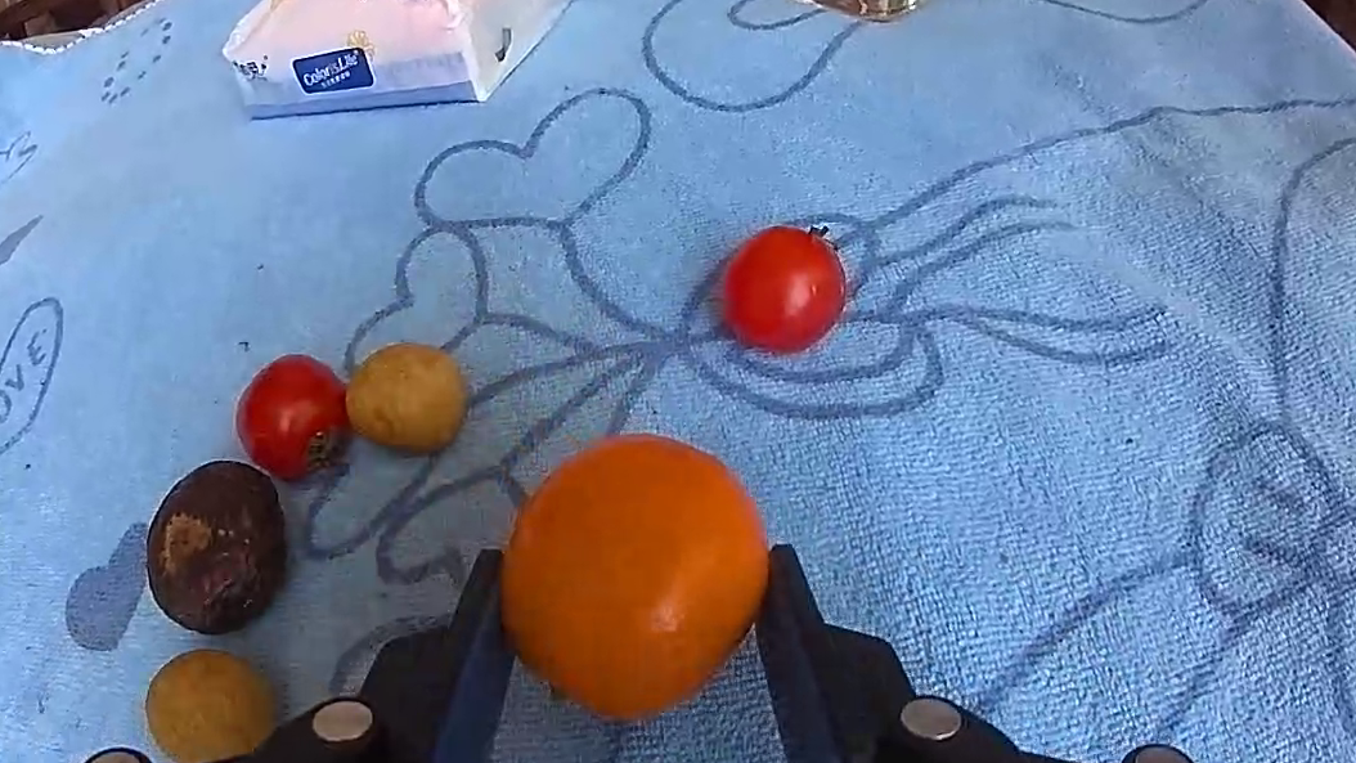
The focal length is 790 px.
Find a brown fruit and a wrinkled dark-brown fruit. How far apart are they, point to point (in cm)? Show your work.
Brown fruit: pixel (403, 398), depth ≈ 16.6 cm
Wrinkled dark-brown fruit: pixel (218, 532), depth ≈ 14.7 cm
Difference across the image ≈ 4.7 cm
Depth difference = 16.6 - 14.7 = 1.9 cm
Total distance = √(difference across the image² + depth difference²) = √(4.7² + 1.9²) = 5.1 cm
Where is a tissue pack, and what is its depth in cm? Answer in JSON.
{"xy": [418, 21], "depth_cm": 25.0}
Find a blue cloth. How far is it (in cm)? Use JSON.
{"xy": [1197, 421], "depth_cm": 13.9}
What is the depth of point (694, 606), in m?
0.099
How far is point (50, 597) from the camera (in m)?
0.169
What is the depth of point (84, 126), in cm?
38.0
